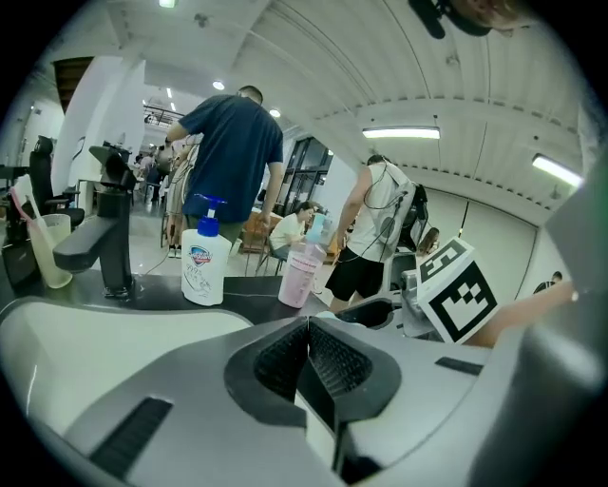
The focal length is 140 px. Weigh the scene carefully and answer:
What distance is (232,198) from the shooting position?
24.18 inches

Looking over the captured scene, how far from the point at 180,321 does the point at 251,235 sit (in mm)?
2312

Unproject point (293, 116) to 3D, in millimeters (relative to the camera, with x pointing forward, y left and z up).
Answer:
(2125, 253, 2417)

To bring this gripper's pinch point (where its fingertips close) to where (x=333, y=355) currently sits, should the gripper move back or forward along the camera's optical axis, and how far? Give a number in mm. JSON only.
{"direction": "back", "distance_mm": 35}

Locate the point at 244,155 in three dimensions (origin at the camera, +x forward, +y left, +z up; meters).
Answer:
(0.564, 0.284, 0.417)

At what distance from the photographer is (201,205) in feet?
1.767

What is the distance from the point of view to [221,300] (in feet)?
0.706

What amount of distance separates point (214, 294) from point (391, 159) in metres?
3.995

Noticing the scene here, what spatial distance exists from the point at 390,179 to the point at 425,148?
8.244 feet

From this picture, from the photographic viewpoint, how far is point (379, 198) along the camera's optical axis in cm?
74.8

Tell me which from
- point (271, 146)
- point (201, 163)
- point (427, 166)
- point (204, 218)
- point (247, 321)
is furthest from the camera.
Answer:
point (427, 166)

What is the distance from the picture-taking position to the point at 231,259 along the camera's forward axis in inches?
77.80

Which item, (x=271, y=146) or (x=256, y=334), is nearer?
(x=256, y=334)

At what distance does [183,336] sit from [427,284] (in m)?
0.288

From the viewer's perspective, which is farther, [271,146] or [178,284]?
[271,146]

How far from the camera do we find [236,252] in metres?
2.063

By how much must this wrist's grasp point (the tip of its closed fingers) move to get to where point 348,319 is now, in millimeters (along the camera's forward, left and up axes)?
(96, -57, -60)

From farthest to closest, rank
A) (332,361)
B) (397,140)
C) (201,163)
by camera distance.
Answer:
(397,140) → (201,163) → (332,361)

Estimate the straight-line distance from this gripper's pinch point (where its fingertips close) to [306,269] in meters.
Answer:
0.154

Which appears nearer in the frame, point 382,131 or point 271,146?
point 271,146

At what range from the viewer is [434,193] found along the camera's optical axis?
2510 mm

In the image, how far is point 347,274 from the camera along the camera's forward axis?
862 millimetres

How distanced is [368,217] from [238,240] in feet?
6.410

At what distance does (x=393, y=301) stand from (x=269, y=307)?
0.700 feet

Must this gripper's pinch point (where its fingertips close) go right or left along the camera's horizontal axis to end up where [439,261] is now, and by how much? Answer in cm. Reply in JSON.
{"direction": "right", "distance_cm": 12.5}

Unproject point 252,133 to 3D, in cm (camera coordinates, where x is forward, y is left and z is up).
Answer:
(54.7, 25.5, 52.9)

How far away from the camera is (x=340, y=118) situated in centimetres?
204.5
